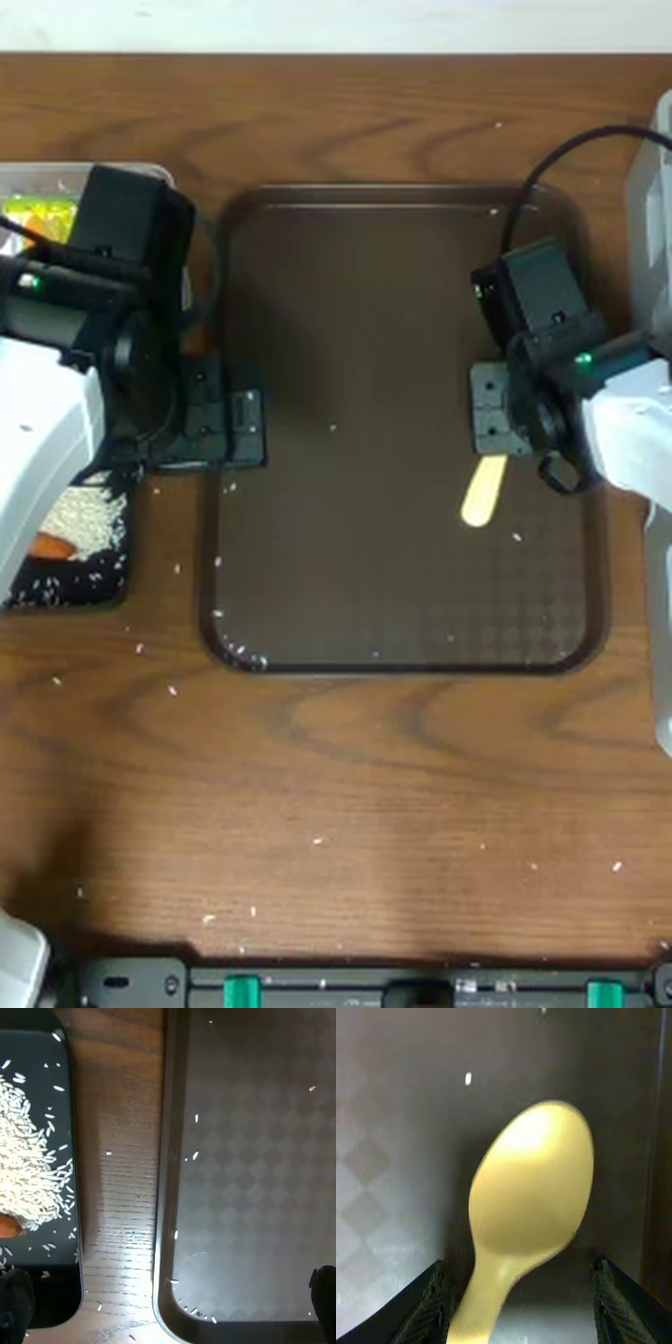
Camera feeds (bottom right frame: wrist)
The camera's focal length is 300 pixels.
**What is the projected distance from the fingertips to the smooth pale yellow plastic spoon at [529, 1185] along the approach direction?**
0.006 metres.

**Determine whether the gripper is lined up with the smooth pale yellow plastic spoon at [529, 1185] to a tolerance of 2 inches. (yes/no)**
Yes.

